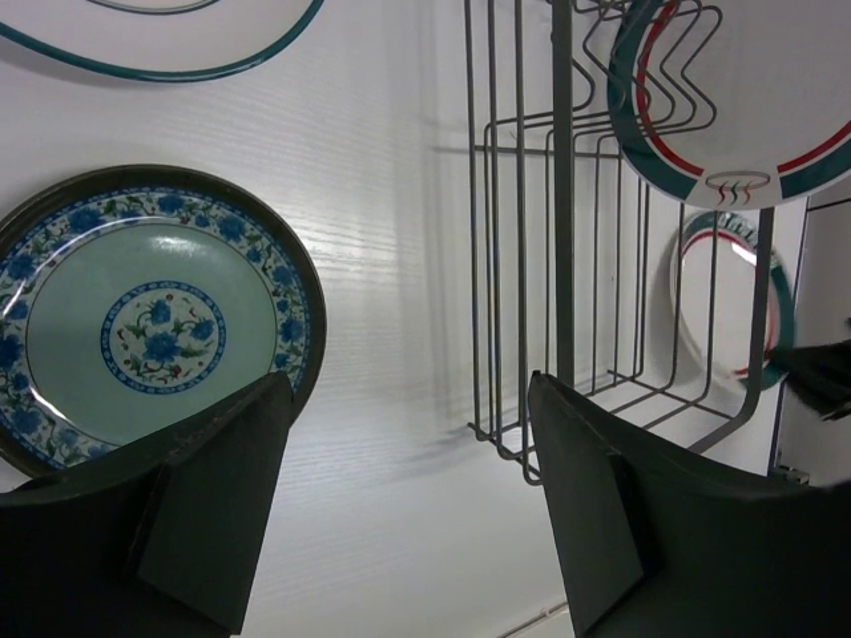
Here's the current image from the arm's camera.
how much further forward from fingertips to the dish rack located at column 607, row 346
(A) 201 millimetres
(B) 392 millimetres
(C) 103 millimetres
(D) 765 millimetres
A
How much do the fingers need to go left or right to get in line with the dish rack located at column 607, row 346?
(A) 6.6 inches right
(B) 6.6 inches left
A
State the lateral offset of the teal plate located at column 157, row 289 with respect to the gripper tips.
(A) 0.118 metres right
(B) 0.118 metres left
B
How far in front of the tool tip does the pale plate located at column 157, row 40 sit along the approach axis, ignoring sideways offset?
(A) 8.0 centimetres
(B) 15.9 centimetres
B
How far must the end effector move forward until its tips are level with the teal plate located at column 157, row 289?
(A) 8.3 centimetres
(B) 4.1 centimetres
A
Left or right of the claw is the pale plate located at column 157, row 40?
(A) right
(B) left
B
